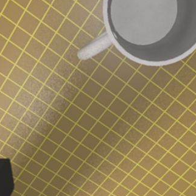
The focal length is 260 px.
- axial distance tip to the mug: 19.7 cm
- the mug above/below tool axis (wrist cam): 7.2 cm up
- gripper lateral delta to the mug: 5.0 cm right
